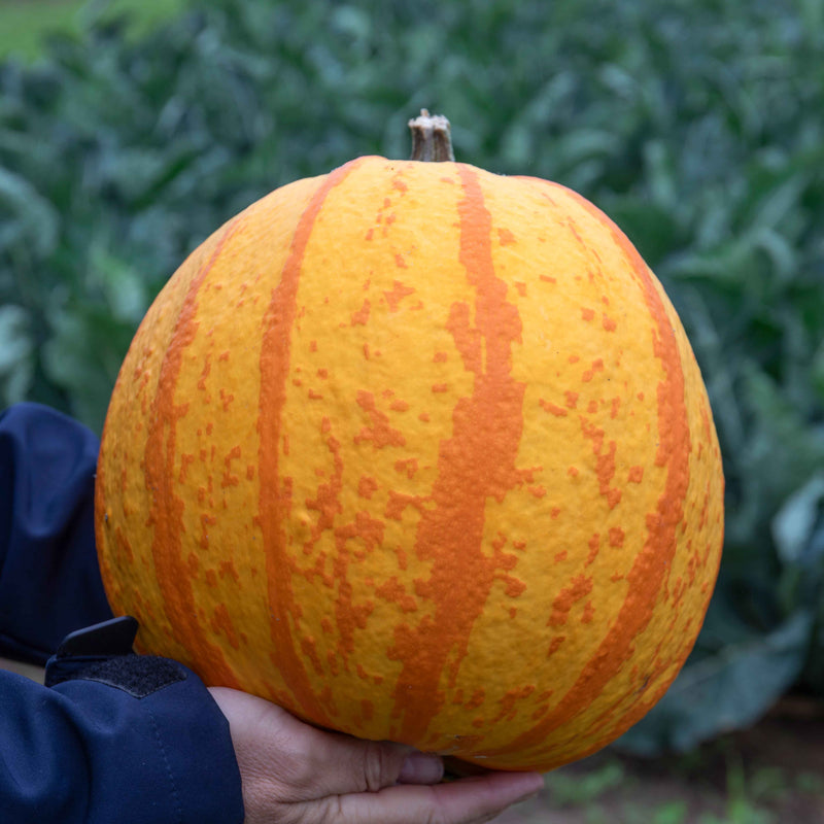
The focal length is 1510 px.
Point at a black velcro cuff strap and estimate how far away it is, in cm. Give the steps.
Position in the image: (111, 660)
Edge pixels: (57, 652), (185, 673)
Size in pixels = sqrt((185 - 57)^2 + (673 - 652)^2) = 130 px
Real size: about 5.7 cm
Depth = focal length * real size / size in pixels = 1510 * 5.7 / 130 = 66.2 cm
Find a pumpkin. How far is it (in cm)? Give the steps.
Position in the image: (420, 464)
Edge pixels: (142, 324), (704, 613)
Size in pixels = sqrt((704 - 142)^2 + (613 - 324)^2) = 632 px
Real size: about 26.6 cm
Depth = focal length * real size / size in pixels = 1510 * 26.6 / 632 = 63.6 cm
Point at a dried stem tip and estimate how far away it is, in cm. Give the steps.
Position in the image: (431, 138)
Edge pixels: (421, 109), (439, 162)
Size in pixels = sqrt((439 - 421)^2 + (162 - 109)^2) = 56 px
Real size: about 2.6 cm
Depth = focal length * real size / size in pixels = 1510 * 2.6 / 56 = 70.1 cm
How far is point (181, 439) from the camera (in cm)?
64.4
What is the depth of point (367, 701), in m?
0.640
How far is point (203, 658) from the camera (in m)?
0.662
